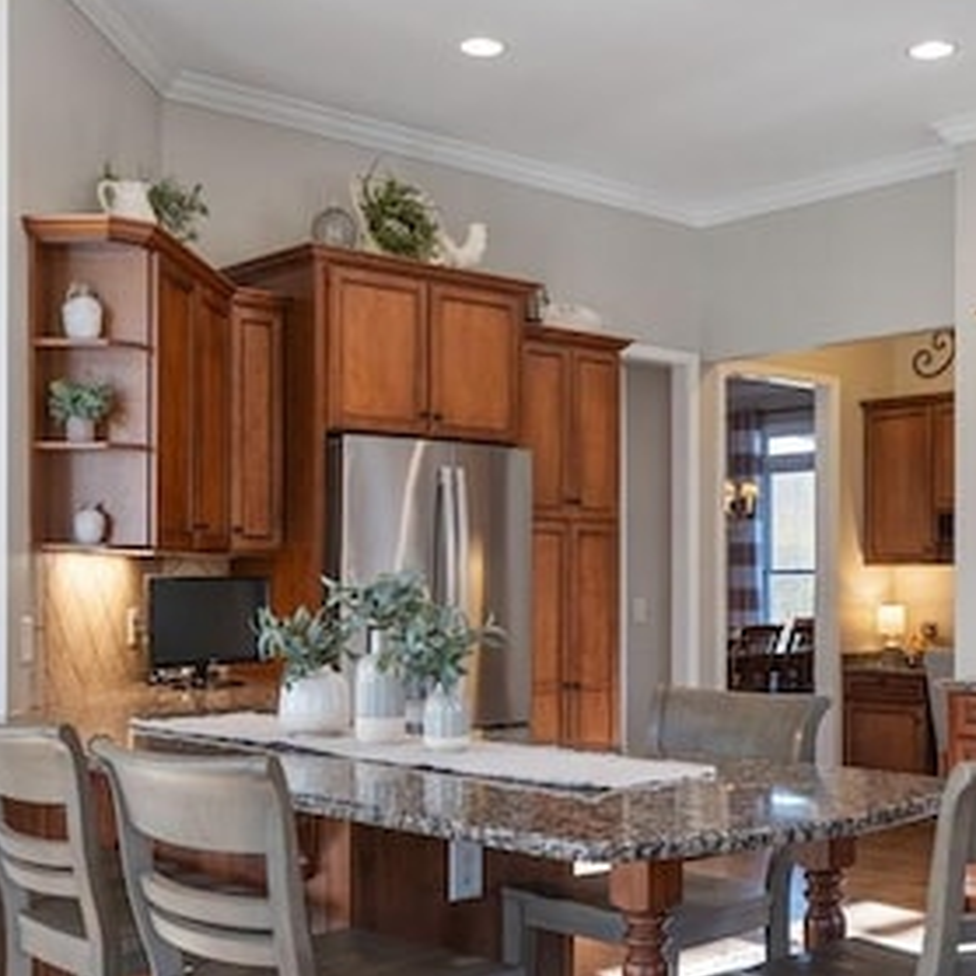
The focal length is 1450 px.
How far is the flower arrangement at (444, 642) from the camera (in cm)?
305.1
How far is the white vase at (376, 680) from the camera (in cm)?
310.7
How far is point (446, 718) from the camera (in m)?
3.021
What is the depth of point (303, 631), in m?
3.264
